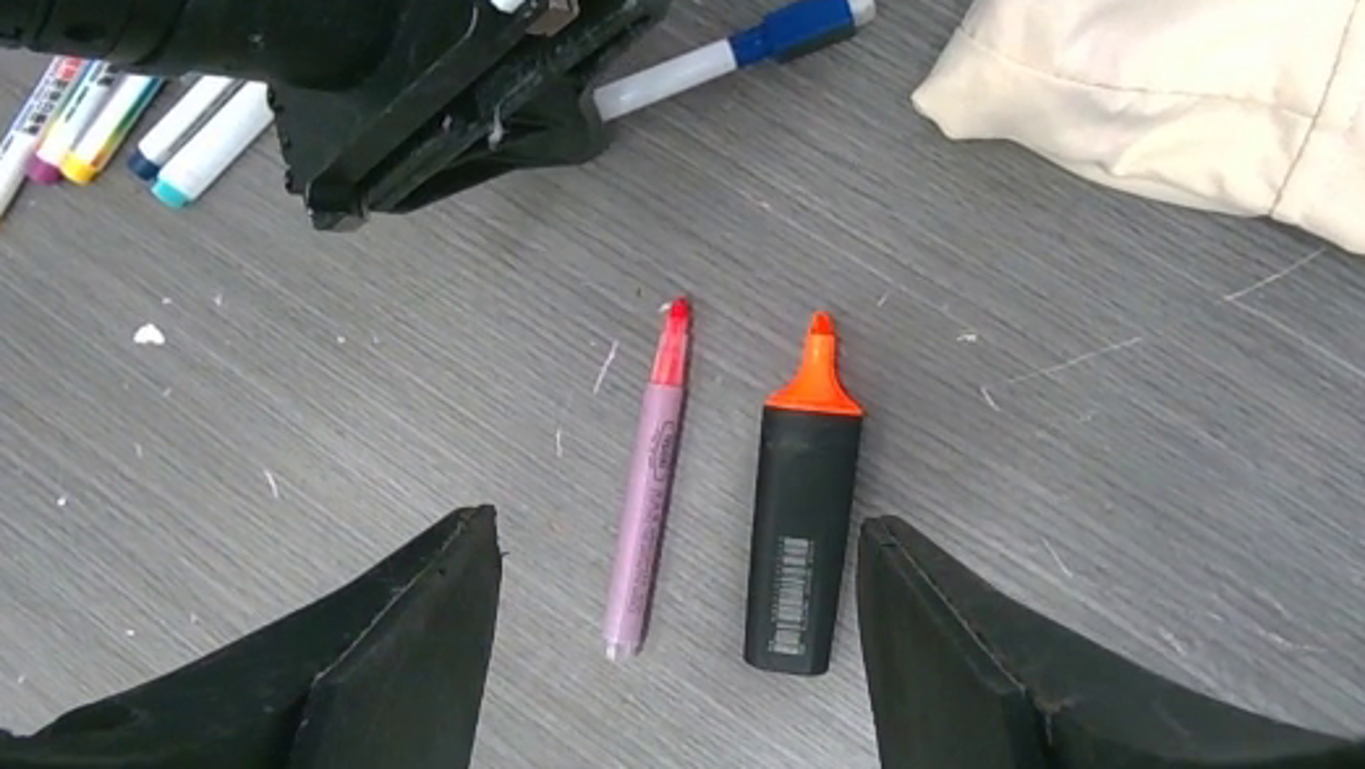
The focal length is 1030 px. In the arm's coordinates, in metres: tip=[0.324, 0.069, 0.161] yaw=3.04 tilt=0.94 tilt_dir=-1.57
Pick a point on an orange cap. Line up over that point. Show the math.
Orange cap: pixel (817, 388)
Where the gripper would land: (753, 506)
Offset right in the image: about 0.018 m
Offset up in the image: about 0.032 m
Image right, in the arm's axes = (cos(yaw), sin(yaw)) = (cos(3.04), sin(3.04)) = (-0.995, 0.101)
Image up, in the arm's axes = (-sin(yaw), cos(yaw)) = (-0.101, -0.995)
Move = offset right * image right + offset up * image up = 0.018 * (-0.995, 0.101) + 0.032 * (-0.101, -0.995) = (-0.021, -0.030) m
New position = tip + move = (0.324, 0.069) + (-0.021, -0.030) = (0.303, 0.039) m
Length of the move = sqrt((-0.021)^2 + (-0.030)^2) = 0.037 m
Lined up before moving (within 0.02 m)? 0.037 >= 0.02, so no
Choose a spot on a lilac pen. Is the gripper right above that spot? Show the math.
Lilac pen: pixel (665, 393)
Where the gripper would land: (753, 506)
Offset right in the image: about -0.025 m
Offset up in the image: about 0.032 m
Image right, in the arm's axes = (cos(yaw), sin(yaw)) = (cos(3.04), sin(3.04)) = (-0.995, 0.101)
Image up, in the arm's axes = (-sin(yaw), cos(yaw)) = (-0.101, -0.995)
Move = offset right * image right + offset up * image up = -0.025 * (-0.995, 0.101) + 0.032 * (-0.101, -0.995) = (0.022, -0.034) m
New position = tip + move = (0.324, 0.069) + (0.022, -0.034) = (0.346, 0.035) m
Length of the move = sqrt(0.022^2 + (-0.034)^2) = 0.040 m
Lined up (within 0.02 m)? 0.040 >= 0.02, so no
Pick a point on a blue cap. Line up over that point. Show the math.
Blue cap: pixel (822, 19)
Where the gripper would land: (753, 506)
Offset right in the image: about 0.021 m
Offset up in the image: about 0.134 m
Image right, in the arm's axes = (cos(yaw), sin(yaw)) = (cos(3.04), sin(3.04)) = (-0.995, 0.101)
Image up, in the arm's axes = (-sin(yaw), cos(yaw)) = (-0.101, -0.995)
Move = offset right * image right + offset up * image up = 0.021 * (-0.995, 0.101) + 0.134 * (-0.101, -0.995) = (-0.034, -0.131) m
New position = tip + move = (0.324, 0.069) + (-0.034, -0.131) = (0.290, -0.062) m
Length of the move = sqrt((-0.034)^2 + (-0.131)^2) = 0.135 m
Lined up before moving (within 0.02 m)? 0.135 >= 0.02, so no
